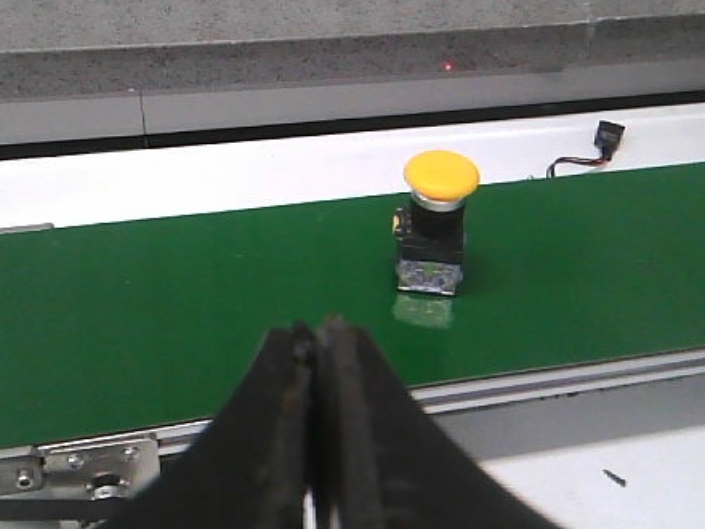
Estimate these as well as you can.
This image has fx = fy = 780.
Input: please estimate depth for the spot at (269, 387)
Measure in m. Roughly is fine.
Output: About 0.10 metres from the camera.
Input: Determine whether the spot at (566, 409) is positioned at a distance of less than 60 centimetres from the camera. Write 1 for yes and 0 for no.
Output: 1
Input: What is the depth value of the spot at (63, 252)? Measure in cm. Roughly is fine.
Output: Close to 44 centimetres.
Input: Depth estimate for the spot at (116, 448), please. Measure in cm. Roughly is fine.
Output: The camera is 36 centimetres from the spot at (116, 448).
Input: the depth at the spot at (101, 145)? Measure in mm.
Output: Looks like 634 millimetres.
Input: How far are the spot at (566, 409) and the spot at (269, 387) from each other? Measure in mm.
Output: roughly 408 millimetres
